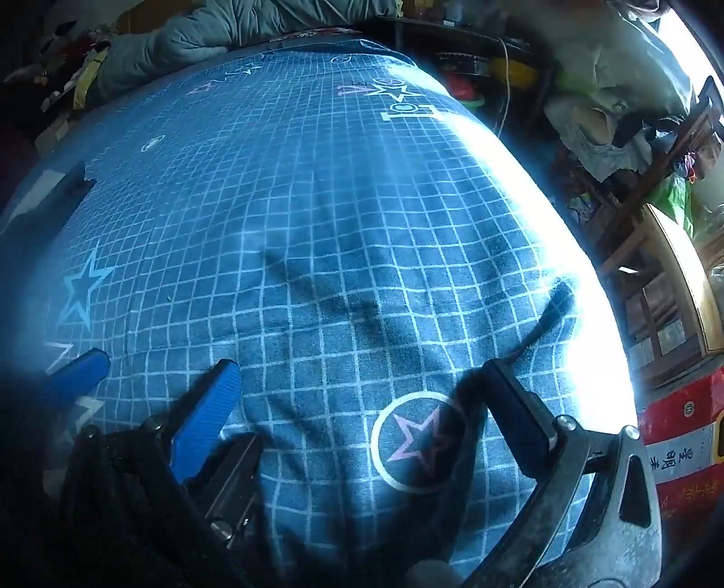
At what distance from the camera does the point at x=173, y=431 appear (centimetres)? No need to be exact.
I'd say 7 centimetres.
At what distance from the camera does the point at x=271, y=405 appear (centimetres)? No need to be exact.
I'd say 11 centimetres.
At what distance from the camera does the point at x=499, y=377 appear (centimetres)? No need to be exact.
I'd say 9 centimetres.
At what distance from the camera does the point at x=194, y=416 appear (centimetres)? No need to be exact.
I'd say 8 centimetres.
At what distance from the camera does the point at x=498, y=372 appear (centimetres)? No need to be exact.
I'd say 10 centimetres.
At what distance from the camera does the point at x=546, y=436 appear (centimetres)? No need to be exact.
I'd say 6 centimetres.
